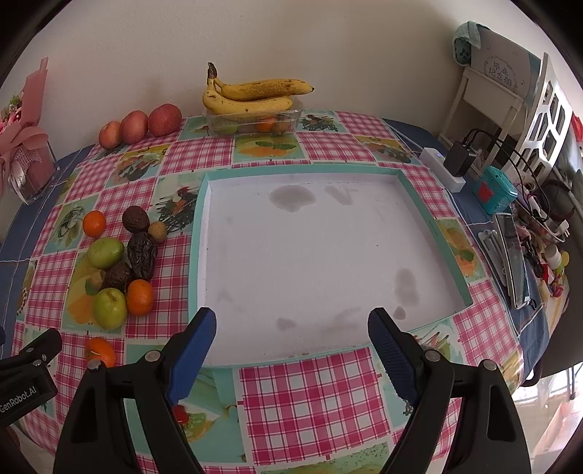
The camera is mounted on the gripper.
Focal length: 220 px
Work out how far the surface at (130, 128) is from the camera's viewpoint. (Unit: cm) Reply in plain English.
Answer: From where the picture was taken, the surface at (130, 128) is about 33.2 cm away.
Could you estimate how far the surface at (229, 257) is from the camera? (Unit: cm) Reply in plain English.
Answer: The camera sees the surface at (229, 257) at a depth of 22.9 cm.
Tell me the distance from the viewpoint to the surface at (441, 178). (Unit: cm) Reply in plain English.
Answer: The distance from the camera to the surface at (441, 178) is 35.7 cm.
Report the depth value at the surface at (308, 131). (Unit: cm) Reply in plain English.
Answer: The distance between the camera and the surface at (308, 131) comes out to 40.4 cm.
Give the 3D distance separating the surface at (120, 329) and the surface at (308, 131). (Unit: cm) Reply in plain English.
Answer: Measured in 3D, the distance from the surface at (120, 329) to the surface at (308, 131) is 45.1 cm.
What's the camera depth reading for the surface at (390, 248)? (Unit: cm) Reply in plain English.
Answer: Along the camera's viewing axis, the surface at (390, 248) is 25.2 cm out.
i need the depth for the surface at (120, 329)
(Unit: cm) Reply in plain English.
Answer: By my estimate, the surface at (120, 329) is 17.3 cm from the camera.
